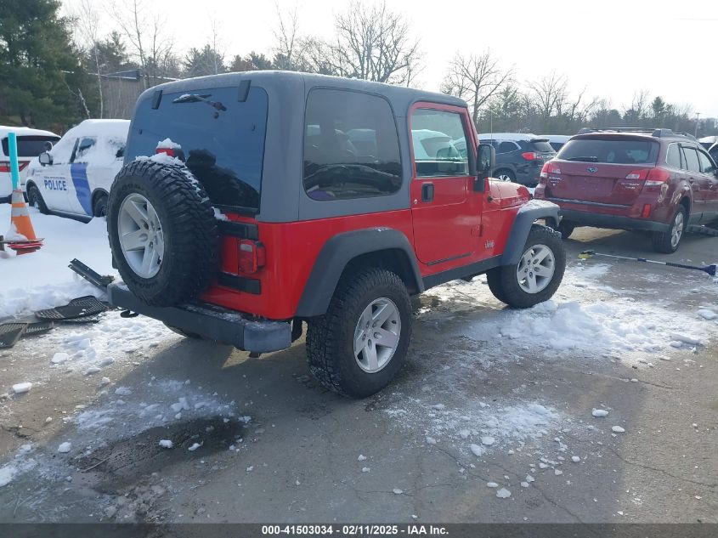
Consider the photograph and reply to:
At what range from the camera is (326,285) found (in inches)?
125

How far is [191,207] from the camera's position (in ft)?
9.69

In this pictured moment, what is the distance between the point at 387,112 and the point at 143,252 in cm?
189

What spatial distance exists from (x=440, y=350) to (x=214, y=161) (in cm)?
243

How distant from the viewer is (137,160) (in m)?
3.13

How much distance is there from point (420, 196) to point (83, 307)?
11.8 ft

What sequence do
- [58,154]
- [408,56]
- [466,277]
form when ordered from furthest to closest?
[408,56] > [58,154] > [466,277]

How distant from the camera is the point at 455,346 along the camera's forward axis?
15.0ft

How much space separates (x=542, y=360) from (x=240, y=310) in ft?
8.13

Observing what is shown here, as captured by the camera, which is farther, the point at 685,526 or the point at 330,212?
the point at 330,212

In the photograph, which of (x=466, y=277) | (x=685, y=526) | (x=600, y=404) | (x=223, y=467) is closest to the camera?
(x=685, y=526)

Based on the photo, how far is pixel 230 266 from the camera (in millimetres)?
3240

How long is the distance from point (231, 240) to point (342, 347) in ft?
3.12

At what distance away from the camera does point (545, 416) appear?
3406mm

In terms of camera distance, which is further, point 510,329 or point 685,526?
point 510,329

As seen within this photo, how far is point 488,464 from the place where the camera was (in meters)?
2.91

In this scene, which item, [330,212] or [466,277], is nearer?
[330,212]

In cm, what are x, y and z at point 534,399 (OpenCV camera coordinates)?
(121, 90, 365)

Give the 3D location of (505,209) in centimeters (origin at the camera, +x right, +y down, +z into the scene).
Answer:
(139, -56, 500)

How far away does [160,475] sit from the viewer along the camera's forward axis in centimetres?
285

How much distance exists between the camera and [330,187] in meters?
3.25

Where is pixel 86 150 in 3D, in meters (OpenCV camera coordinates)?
(-4.55, -1.97, 8.80)

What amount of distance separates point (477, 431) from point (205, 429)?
5.54 ft
